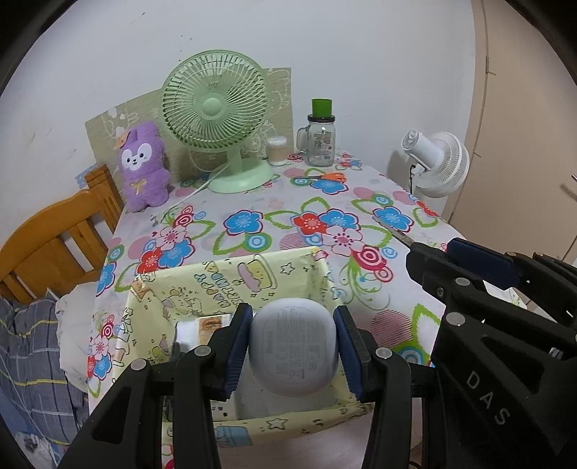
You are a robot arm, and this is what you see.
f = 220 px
(1) Could you check if the small white packet seen at (206, 325) is closer to the camera than 6 inches? (Y/N)
Solution: N
(2) the pale grey rounded case seen at (294, 346) or the open yellow fabric box seen at (231, 278) nearer to camera
Solution: The pale grey rounded case is the nearer one.
(3) Estimate depth: the spot at pixel (254, 66).
Solution: Maybe 11.3 inches.
(4) Between the spot at pixel (254, 66) and the spot at pixel (406, 320), what's the distance?
Solution: Estimated: 18.6 inches.
(5) Distance between the pale grey rounded case seen at (294, 346) and the small white packet seen at (206, 325) please
Solution: 6.6 inches
(6) Measured from the camera, is the spot at pixel (406, 320) farther than the spot at pixel (391, 205)? (Y/N)
Solution: N
(7) Compute the depth of the spot at pixel (420, 184) in camera coordinates.
Solution: The spot at pixel (420, 184) sits about 28.9 inches away.
(8) Where along the depth axis is the spot at pixel (266, 153), counting from the camera?
Solution: It's 23.2 inches away.
